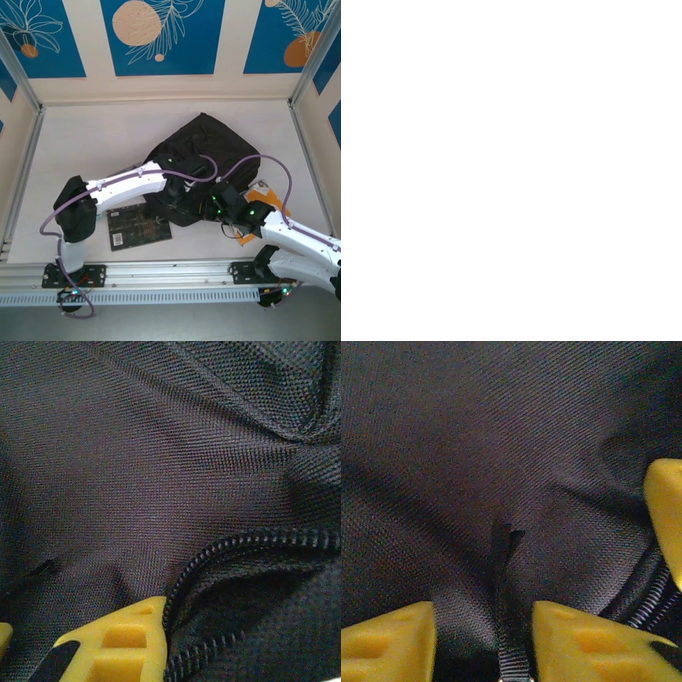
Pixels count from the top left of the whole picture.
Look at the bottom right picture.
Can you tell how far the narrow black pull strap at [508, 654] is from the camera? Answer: 9 cm
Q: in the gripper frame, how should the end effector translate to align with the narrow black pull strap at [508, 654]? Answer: Right 1 cm; down 1 cm
